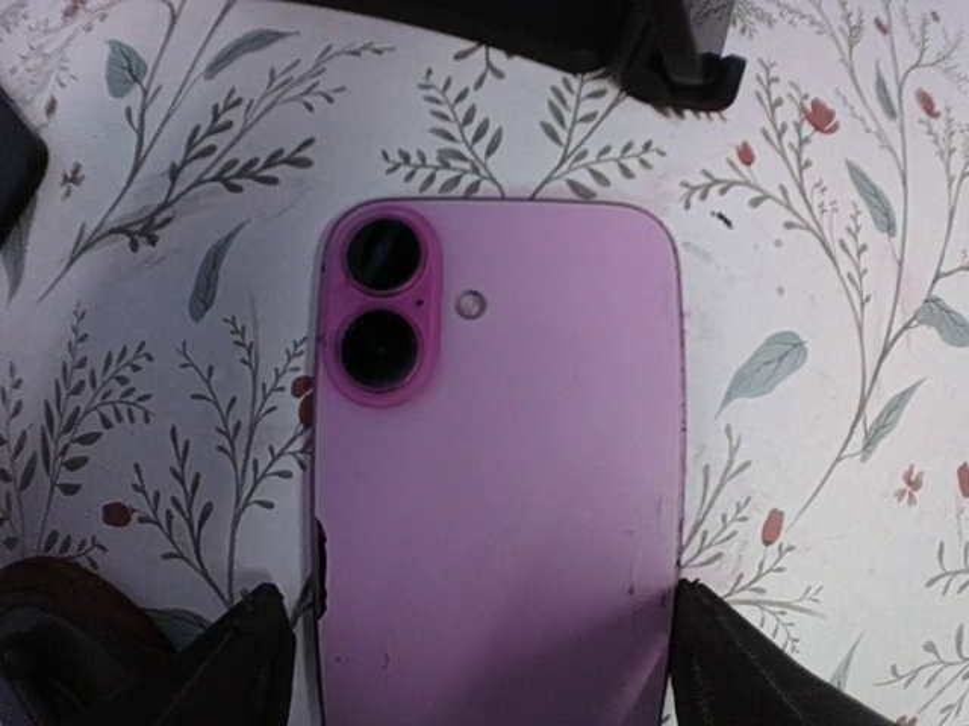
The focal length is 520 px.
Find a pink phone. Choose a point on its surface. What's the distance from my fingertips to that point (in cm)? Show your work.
Where the fingertips would meet: at (481, 617), depth ≈ 9.4 cm
Pink phone: at (500, 424), depth ≈ 10.0 cm
Ahead = object depth − fingertip depth = 10.0 − 9.4 = 0.6 cm
Right of the fingertips ≈ 0.4 cm
Down from the fingertips ≈ -3.9 cm
Total distance = √(ahead² + right² + down²) = √(0.6² + 0.4² + (-3.9)²) = 4.0 cm
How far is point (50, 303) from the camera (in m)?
0.105
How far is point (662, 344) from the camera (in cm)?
10.1
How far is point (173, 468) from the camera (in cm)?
9.9
